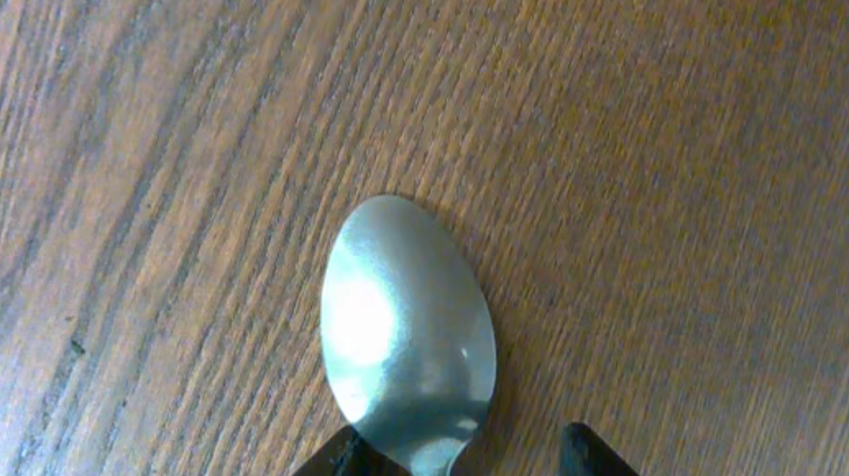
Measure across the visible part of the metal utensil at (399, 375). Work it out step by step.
Real size ≈ 3.0 cm
Opposite edges: (327, 375), (495, 375)
Apparent size = 495 − 327 = 168 px
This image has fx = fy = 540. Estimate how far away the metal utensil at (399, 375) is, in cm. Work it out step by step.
Distance from the camera = focal length × real size ÷ apparent size = 540 × 3.0 ÷ 168 = 9.6 cm
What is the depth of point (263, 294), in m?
0.093
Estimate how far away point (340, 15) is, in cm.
9.2
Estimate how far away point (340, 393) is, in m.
0.093
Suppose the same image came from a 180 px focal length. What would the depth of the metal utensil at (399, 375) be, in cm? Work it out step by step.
Distance from the camera = focal length × real size ÷ apparent size = 180 × 3.0 ÷ 168 = 3.2 cm
